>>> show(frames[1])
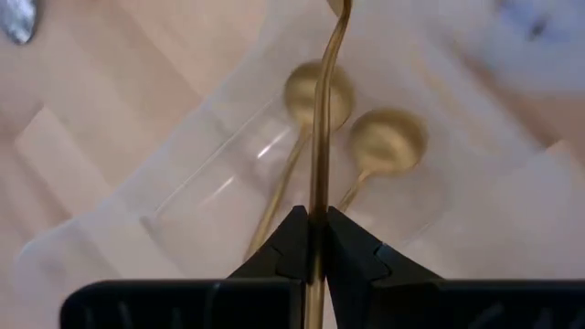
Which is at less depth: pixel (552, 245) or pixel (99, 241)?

pixel (552, 245)

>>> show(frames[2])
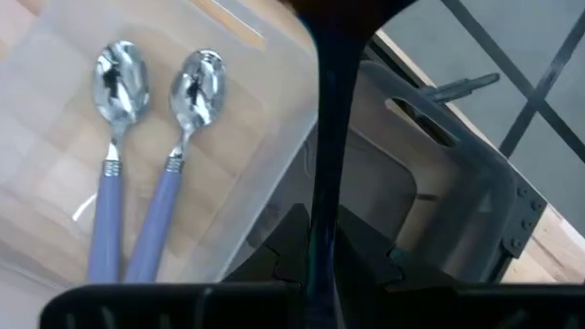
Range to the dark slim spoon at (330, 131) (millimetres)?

82

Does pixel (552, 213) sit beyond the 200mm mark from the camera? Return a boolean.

True

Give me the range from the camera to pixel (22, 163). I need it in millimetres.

196

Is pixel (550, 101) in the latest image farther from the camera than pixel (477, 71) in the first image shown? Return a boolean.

True

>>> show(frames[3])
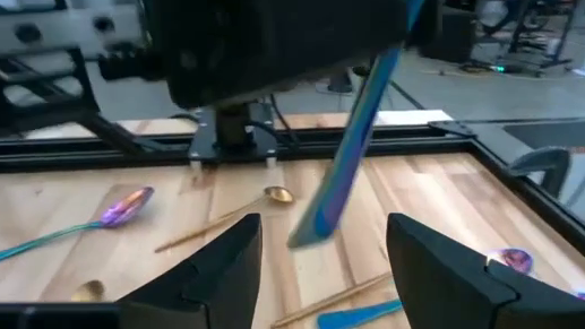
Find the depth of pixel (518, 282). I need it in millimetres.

66

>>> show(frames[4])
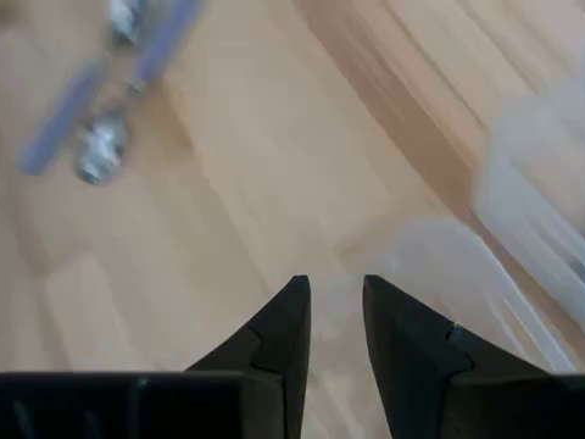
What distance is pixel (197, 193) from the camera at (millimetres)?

263

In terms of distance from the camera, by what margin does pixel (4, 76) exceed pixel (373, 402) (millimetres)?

107

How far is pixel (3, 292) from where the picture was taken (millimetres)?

274

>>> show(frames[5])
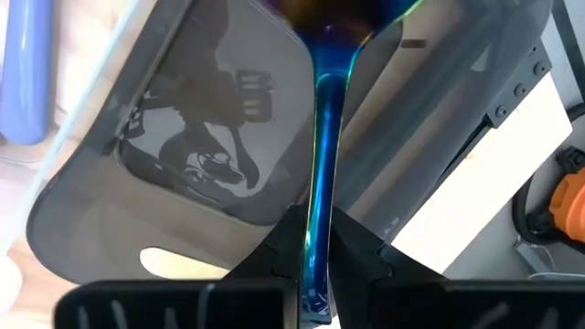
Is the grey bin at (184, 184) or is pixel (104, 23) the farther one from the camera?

grey bin at (184, 184)

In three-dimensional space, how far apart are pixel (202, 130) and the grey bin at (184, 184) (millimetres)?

37

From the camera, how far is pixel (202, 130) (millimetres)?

182

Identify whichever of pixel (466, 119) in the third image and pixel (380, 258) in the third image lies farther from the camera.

pixel (466, 119) in the third image

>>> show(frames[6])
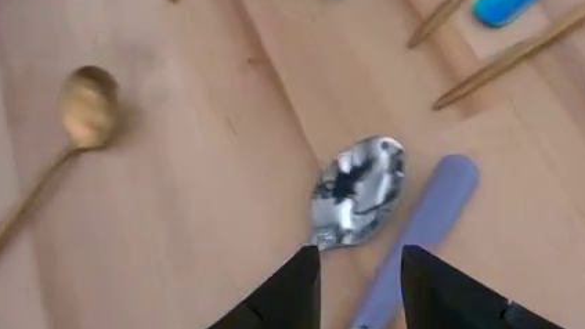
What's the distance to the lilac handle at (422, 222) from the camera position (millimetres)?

188

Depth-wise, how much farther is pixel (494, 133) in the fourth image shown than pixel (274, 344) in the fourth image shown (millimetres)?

168

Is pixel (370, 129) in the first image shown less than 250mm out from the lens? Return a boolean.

True

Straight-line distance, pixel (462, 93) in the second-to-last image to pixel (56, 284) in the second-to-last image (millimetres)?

310

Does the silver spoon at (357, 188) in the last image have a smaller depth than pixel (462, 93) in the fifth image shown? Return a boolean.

True

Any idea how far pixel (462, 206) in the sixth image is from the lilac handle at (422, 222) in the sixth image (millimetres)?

20

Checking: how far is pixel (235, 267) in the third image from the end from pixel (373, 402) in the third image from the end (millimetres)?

111

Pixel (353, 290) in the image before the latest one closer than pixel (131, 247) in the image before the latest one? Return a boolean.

True

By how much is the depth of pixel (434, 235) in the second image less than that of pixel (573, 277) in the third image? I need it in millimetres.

72

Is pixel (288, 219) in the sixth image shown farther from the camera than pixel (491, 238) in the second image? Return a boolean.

False

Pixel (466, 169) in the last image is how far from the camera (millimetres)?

194

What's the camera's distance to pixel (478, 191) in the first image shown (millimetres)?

167

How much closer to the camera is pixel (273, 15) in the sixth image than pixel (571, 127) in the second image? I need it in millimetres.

1217

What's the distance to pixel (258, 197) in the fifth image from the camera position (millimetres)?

210

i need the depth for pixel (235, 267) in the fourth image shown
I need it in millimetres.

246

